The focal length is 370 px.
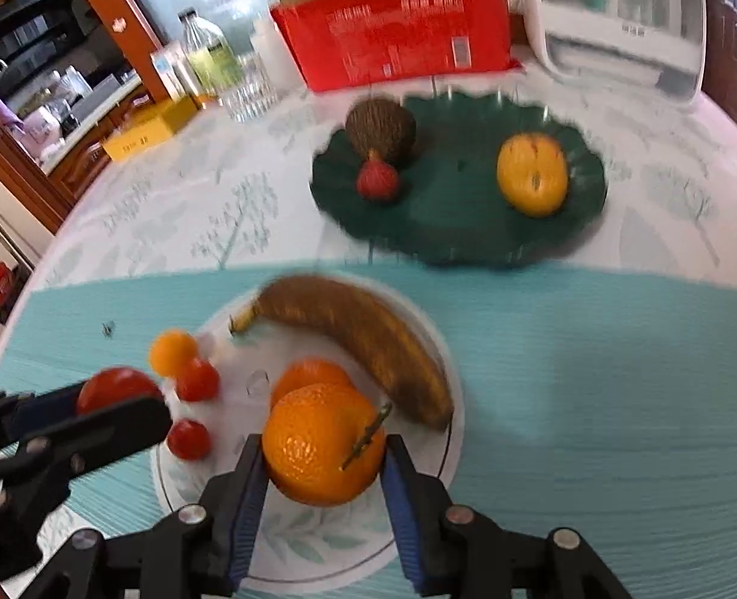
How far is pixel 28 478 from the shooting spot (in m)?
0.05

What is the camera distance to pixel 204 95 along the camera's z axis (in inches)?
22.27

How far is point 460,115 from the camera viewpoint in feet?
1.08

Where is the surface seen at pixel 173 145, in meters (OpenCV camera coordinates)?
(-0.307, -0.265, 0.506)

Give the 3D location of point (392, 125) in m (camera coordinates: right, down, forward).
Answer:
(0.023, -0.141, 0.274)

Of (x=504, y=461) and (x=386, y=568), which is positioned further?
(x=504, y=461)

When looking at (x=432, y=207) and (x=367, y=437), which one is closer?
(x=367, y=437)

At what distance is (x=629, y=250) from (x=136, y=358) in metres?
0.39

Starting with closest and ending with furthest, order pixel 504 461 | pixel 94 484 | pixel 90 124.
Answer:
pixel 504 461 < pixel 94 484 < pixel 90 124

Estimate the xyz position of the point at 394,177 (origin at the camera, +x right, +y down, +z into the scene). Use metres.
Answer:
(0.021, -0.091, 0.265)

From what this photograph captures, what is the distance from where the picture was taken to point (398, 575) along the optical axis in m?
0.14

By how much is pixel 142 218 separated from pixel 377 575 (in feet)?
1.46

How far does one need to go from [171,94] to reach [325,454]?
2.551 feet

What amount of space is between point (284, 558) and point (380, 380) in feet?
0.36

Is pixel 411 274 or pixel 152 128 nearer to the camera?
pixel 411 274

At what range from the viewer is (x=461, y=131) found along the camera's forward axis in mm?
318

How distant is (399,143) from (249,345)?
0.639ft

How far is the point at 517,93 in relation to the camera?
0.37m

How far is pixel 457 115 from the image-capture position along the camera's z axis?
1.086 feet

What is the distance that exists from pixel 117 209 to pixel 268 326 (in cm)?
37.6

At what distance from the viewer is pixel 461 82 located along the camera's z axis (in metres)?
0.41

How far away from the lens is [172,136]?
20.89 inches

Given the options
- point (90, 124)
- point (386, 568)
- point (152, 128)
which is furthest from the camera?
point (90, 124)
